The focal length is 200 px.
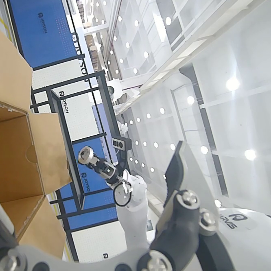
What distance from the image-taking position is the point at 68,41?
10.642 feet

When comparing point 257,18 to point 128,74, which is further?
point 128,74

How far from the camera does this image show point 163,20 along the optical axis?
16.831 feet

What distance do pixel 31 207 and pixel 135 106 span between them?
21.972 ft

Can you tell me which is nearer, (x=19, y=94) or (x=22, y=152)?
(x=19, y=94)

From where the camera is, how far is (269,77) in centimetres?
436.7

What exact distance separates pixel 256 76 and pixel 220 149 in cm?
177.0

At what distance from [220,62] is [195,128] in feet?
5.609

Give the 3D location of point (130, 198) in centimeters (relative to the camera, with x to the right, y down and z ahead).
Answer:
(-1.6, 21.0, 66.4)

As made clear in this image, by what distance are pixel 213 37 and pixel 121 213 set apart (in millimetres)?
5119

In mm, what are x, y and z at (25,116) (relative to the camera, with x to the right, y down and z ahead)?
(-286, -50, 467)

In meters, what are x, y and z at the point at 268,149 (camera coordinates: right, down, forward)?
(2.664, 0.284, 4.614)

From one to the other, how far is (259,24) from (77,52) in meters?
3.579

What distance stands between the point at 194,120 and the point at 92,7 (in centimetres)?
423.6

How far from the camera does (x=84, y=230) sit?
3.271 meters

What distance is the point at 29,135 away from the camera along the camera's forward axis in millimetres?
469

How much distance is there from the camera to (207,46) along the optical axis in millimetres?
4991

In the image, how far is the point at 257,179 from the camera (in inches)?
192.12

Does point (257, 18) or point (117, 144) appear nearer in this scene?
point (117, 144)

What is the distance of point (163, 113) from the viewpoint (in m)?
6.452

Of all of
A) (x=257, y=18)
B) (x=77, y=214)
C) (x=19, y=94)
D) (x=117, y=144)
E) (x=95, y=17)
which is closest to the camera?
(x=19, y=94)

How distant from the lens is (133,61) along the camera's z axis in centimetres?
623.4

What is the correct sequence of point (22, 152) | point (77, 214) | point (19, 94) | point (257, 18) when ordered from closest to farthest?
point (19, 94) < point (22, 152) < point (77, 214) < point (257, 18)
